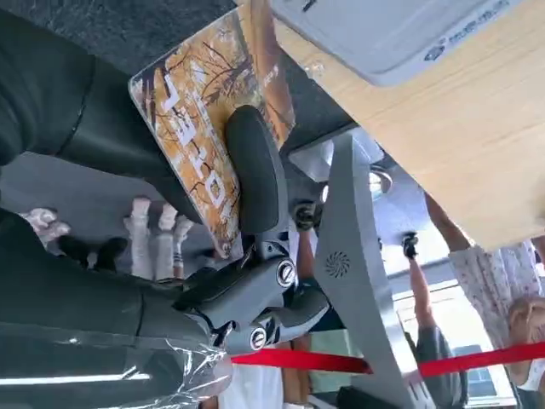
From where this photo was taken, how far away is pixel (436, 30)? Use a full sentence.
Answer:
From the viewpoint of this photo, pixel (436, 30) is 0.16 m away.
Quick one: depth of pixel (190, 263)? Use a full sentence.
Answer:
Measured from the camera, pixel (190, 263) is 2.31 m away.
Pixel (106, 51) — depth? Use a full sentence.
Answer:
Relative to the camera, pixel (106, 51) sits at a depth of 1.04 m.
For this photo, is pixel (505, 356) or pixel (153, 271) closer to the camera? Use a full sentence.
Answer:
The nearer to the camera, of pixel (505, 356) and pixel (153, 271), is pixel (505, 356).
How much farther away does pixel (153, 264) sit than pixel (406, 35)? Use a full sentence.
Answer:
Taking pixel (406, 35) as the reference, pixel (153, 264) is farther away by 1.62 m.
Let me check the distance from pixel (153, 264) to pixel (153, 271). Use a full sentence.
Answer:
distance from pixel (153, 264) to pixel (153, 271) is roughly 0.04 m
